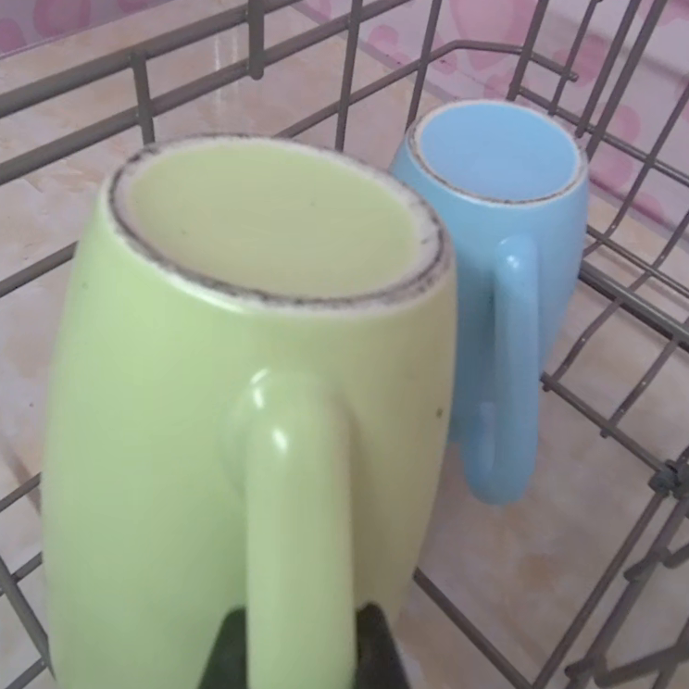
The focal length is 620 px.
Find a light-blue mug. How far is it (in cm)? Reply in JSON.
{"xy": [489, 160], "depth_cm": 20.4}
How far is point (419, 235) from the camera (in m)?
0.103
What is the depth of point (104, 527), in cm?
9.5
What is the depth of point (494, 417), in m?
0.199
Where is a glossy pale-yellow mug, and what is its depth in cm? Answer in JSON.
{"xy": [255, 349], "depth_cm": 8.1}
